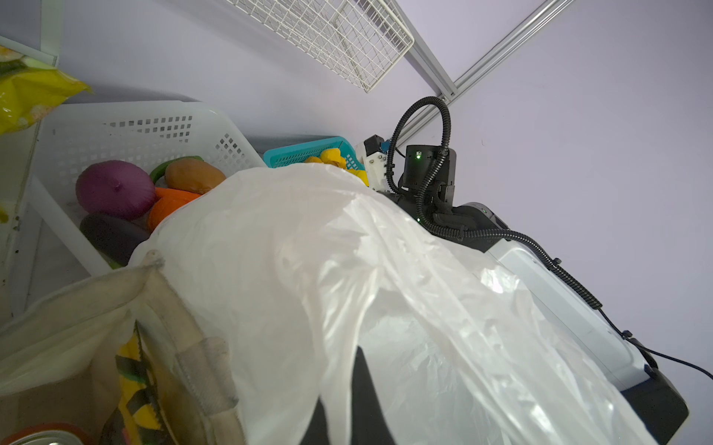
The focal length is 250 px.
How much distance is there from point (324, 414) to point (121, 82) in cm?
52.1

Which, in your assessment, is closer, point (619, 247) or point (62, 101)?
point (62, 101)

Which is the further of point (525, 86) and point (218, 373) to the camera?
point (525, 86)

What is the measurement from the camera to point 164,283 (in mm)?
145

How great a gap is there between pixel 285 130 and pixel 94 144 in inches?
13.91

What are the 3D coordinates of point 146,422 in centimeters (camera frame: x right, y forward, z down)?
(-10.8, 13.2, 10.1)

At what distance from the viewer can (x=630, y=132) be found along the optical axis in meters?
0.50

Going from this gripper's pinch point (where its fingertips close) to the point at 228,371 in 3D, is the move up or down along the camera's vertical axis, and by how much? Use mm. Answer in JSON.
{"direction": "down", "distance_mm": 28}

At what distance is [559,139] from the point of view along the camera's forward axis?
570mm

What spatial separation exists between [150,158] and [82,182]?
0.10 metres

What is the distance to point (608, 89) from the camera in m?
0.52

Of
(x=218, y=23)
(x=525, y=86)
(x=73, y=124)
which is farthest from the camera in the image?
(x=525, y=86)

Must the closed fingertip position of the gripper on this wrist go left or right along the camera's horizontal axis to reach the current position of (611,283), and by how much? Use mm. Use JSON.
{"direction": "right", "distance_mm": 543}

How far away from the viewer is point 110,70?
360 millimetres

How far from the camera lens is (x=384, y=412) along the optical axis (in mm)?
138

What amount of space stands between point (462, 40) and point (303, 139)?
1.403 ft

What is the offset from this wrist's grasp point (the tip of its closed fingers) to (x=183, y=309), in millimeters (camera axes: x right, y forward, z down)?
(-95, 50, -2)

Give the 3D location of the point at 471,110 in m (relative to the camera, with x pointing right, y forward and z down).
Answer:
(0.333, 0.685, -0.278)

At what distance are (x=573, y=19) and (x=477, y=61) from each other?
7.66 inches

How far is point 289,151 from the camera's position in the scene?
513 mm

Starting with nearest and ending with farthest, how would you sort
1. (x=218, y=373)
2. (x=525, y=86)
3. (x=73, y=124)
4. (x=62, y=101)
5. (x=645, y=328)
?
(x=218, y=373) → (x=62, y=101) → (x=73, y=124) → (x=645, y=328) → (x=525, y=86)

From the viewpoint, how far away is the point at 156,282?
5.73 inches

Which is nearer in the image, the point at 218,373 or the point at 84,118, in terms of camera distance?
the point at 218,373

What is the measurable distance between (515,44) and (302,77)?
52.6cm

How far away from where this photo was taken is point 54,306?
112mm

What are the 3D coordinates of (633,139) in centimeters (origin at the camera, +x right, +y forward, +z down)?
(56.7, 49.9, -14.8)

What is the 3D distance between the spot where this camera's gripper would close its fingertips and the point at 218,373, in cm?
8.9
